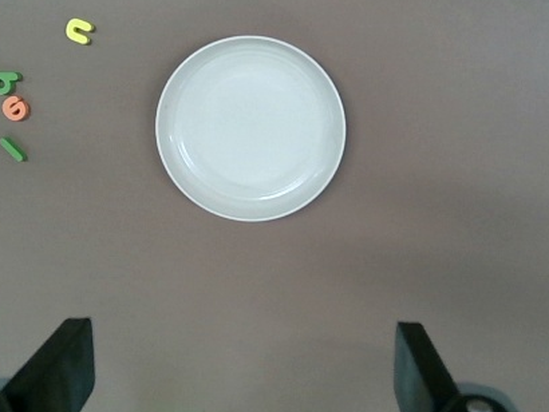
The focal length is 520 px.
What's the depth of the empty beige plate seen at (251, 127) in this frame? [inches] 22.1 inches
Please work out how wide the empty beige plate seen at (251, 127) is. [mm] 200 millimeters
